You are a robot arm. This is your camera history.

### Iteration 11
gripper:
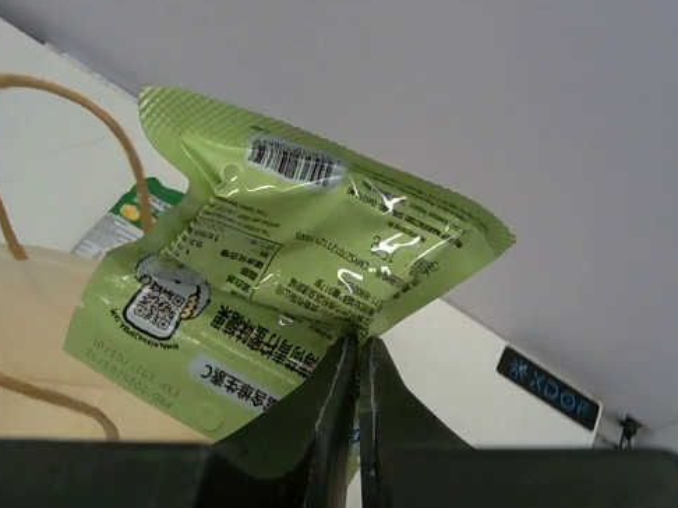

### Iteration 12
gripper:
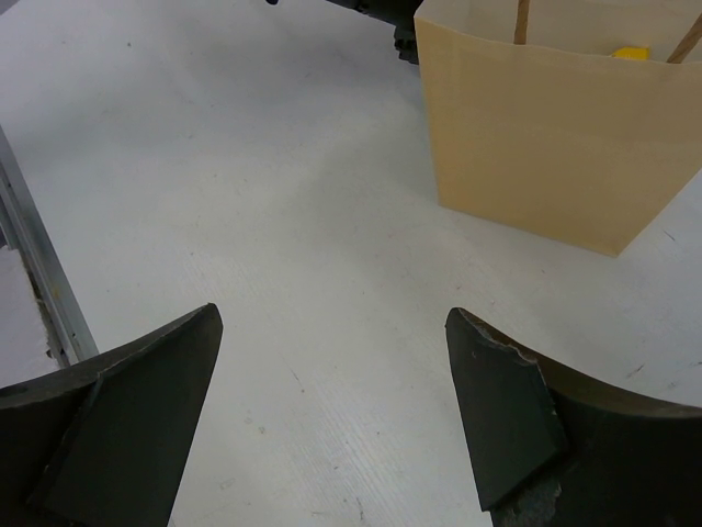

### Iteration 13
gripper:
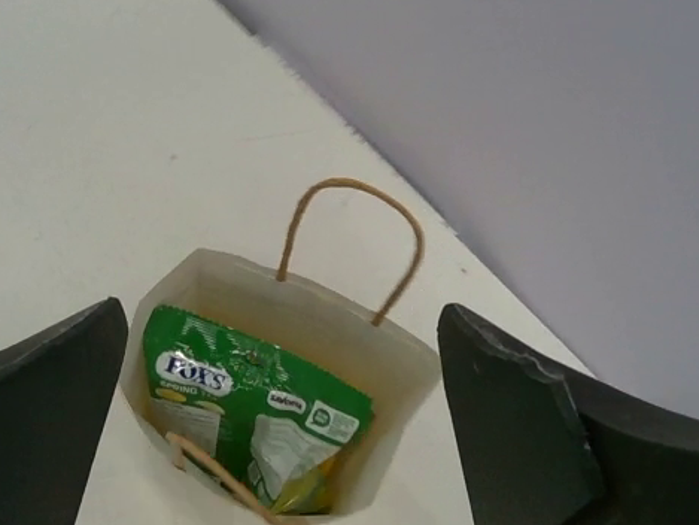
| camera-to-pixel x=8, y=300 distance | 46.9 cm |
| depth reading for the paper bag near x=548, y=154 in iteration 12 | 25.1 cm |
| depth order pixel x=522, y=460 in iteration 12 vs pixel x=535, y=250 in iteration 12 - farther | Pixel x=535, y=250 in iteration 12 |
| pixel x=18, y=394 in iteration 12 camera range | 7.2 cm |
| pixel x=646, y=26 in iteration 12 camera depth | 23.5 cm |
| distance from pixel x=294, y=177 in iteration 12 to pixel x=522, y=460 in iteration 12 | 38.7 cm |
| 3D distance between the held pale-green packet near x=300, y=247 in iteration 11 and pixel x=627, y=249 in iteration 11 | 34.5 cm |
